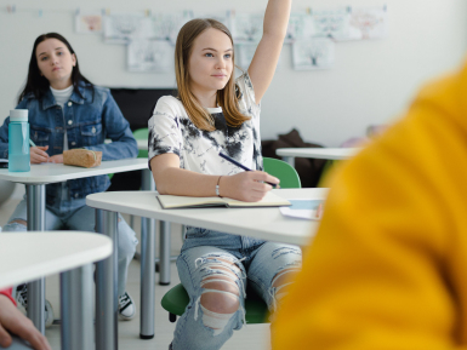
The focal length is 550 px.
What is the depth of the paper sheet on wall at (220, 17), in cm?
490.2
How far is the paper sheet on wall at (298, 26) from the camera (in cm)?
493.0
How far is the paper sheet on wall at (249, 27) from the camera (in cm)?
490.2
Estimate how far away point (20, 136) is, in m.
1.760
